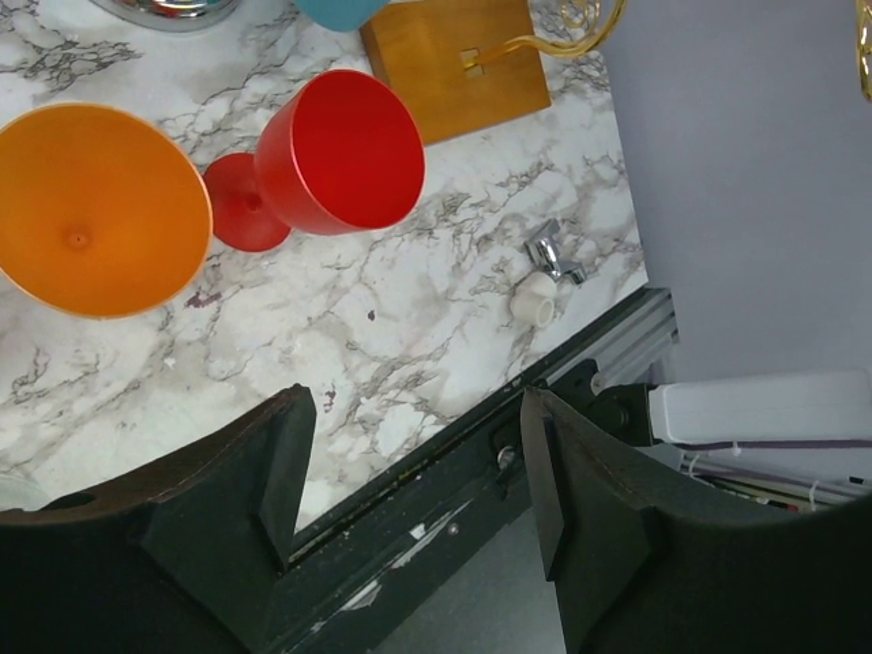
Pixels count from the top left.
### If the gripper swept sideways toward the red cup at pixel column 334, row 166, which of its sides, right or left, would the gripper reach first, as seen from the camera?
right

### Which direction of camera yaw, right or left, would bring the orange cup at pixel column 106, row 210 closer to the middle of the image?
left

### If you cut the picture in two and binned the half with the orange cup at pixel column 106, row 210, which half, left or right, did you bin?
left

